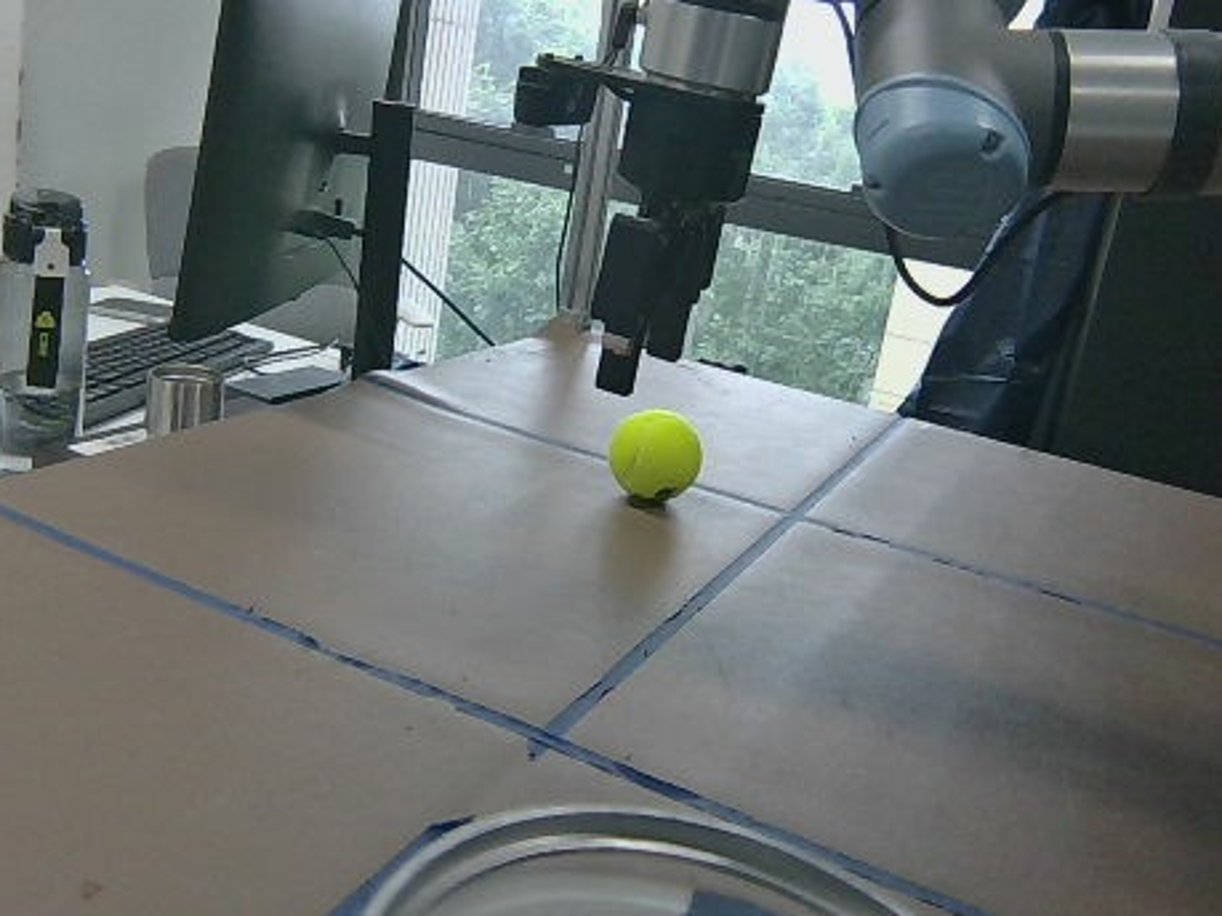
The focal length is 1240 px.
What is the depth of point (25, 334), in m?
0.944
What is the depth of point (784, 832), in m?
0.528
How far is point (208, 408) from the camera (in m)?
0.960
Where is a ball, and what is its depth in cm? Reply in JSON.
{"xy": [653, 448], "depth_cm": 88.0}
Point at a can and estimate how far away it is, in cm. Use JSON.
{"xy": [576, 914], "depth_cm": 45.5}
